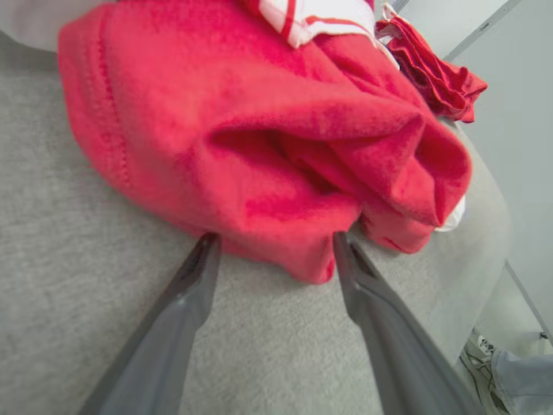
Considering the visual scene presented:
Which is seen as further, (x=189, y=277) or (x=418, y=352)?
(x=189, y=277)

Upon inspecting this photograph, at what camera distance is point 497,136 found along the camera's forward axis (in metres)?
1.108

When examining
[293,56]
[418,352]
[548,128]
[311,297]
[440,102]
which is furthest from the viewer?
[548,128]

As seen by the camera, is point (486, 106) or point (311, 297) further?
point (486, 106)

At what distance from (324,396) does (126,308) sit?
0.090 meters

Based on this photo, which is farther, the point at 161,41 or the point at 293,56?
the point at 293,56

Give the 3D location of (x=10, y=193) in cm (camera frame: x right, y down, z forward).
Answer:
(-8.6, -0.5, 9.0)

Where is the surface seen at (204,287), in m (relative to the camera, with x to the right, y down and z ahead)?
(-0.021, 0.024, 0.083)

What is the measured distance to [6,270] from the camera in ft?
0.270

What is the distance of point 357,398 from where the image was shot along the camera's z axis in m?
0.126

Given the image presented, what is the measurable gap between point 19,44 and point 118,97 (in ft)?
0.260

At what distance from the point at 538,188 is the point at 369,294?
4.664ft

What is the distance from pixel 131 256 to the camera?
10.4cm

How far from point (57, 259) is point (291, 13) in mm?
117

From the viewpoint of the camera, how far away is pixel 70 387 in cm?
8.0

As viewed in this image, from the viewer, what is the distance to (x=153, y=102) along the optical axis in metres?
0.075

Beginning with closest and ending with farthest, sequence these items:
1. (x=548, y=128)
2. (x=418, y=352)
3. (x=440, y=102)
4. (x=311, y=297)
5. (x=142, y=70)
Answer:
(x=418, y=352)
(x=142, y=70)
(x=311, y=297)
(x=440, y=102)
(x=548, y=128)

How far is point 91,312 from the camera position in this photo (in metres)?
0.090

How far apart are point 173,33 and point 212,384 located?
0.117 metres

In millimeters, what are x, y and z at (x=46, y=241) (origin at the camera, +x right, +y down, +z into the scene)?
(-75, 11, 91)

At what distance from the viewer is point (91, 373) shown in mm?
84

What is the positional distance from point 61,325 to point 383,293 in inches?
3.77

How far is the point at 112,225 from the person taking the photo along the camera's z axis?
0.105 metres
